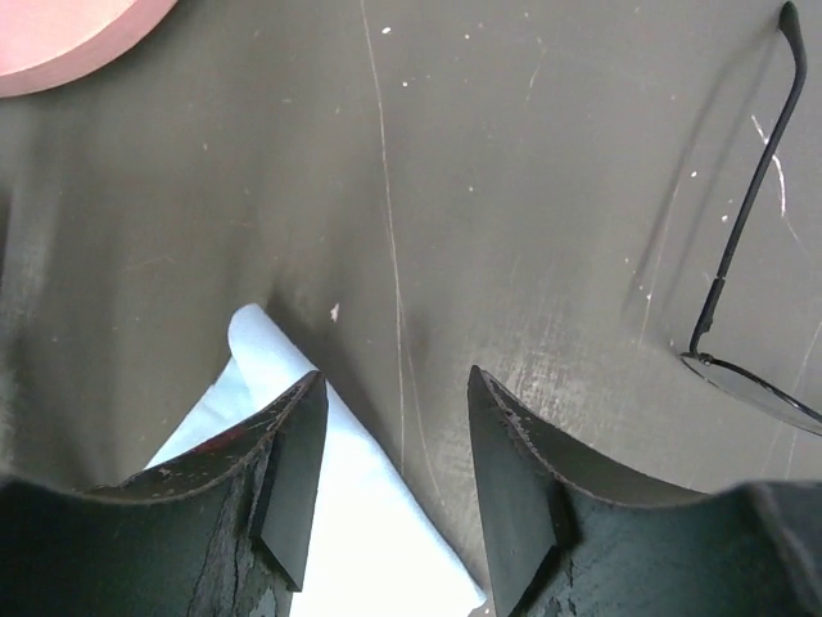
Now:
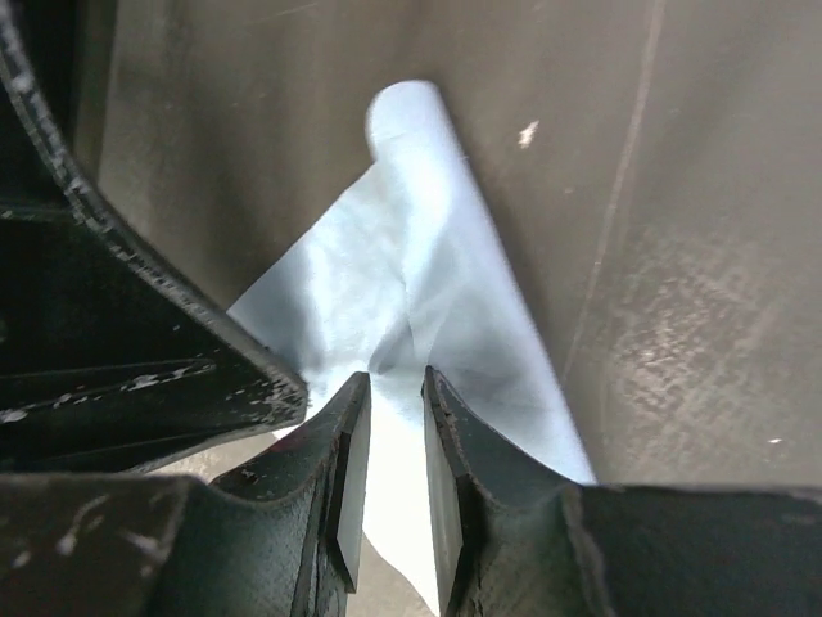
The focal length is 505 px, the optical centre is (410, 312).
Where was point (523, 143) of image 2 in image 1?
[333, 318]
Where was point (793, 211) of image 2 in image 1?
[499, 325]
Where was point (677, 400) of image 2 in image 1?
hidden
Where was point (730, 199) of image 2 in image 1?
[465, 326]
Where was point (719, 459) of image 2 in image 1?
hidden
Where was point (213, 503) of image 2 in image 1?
on the gripper
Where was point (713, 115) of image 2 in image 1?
[439, 281]
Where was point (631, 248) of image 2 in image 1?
[418, 368]
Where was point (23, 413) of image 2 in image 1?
out of view
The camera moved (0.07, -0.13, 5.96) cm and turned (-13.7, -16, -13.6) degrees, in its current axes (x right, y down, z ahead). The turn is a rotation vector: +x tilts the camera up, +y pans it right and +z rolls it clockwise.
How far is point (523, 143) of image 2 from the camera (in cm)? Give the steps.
In image 1: (333, 318)
Lens distortion: small
Corrected for the turn = (333, 318) rotated by (13.7, 16, 13.6) degrees = (490, 194)
Disparity in y = 194 - 143 = 51 px
Pixels from centre = 194 - 312 = -118 px
Depth = (focal length * move down - pixels from centre * move ahead) / disparity = (505 * (-0.13) - (-118) * 5.96) / 51 = (-65.65 - (-703.28)) / 51 = 637.63 / 51 = 12.5 cm
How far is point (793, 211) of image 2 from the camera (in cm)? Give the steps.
In image 1: (499, 325)
Lens distortion: small
Corrected for the turn = (499, 325) rotated by (13.7, 16, 13.6) degrees = (668, 240)
Disparity in x = 668 - 793 = -125 px
Pixels from centre = 668 - 410 = 258 px
Depth = (focal length * move right - pixels from centre * move ahead) / disparity = (505 * 0.07 - 258 * 5.96) / (-125) = (35.35 - 1537.68) / (-125) = -1502.33 / (-125) = 12.0 cm
